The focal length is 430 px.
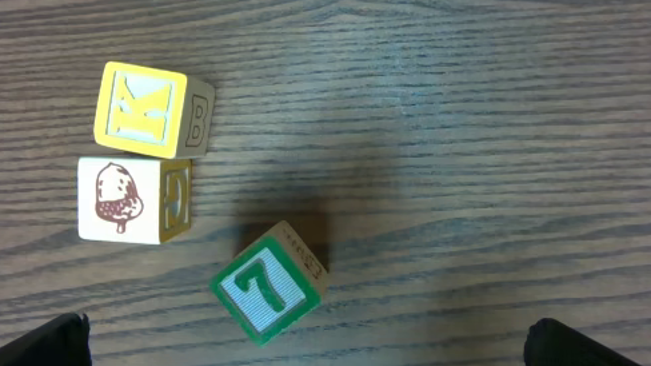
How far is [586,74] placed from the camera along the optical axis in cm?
16.3

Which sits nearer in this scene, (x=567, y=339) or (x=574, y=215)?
(x=567, y=339)

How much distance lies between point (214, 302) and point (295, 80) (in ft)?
0.32

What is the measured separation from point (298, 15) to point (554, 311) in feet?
0.51

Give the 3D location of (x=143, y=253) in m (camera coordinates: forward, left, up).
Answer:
(0.182, 0.077, -0.030)

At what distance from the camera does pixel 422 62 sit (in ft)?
0.55

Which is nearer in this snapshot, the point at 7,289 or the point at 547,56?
the point at 547,56

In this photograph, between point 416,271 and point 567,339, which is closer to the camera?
point 567,339

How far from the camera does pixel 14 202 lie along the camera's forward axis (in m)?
0.18

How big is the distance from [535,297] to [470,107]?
0.08 meters

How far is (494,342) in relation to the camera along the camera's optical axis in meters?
0.17

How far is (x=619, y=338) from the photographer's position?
169 millimetres

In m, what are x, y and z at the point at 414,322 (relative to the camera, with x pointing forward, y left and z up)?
(0.175, -0.036, -0.056)

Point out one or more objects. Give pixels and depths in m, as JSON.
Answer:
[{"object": "acorn cube", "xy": [126, 197], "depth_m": 0.149}]

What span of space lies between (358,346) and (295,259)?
0.06 meters

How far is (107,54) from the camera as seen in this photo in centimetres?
17.7

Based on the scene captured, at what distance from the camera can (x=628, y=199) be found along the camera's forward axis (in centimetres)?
16.5

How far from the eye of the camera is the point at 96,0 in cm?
17.5
